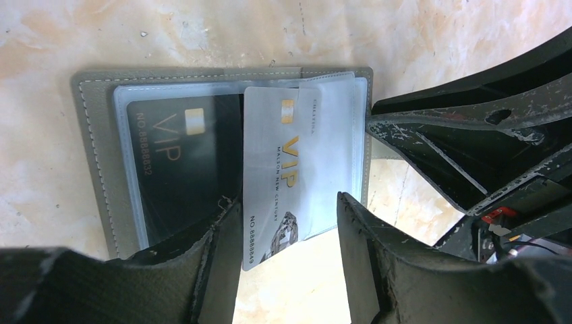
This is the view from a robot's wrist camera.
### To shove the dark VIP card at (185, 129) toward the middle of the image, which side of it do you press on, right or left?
Left

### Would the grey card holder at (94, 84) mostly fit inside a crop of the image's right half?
No

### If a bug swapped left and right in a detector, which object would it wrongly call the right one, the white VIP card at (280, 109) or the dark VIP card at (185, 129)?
The dark VIP card

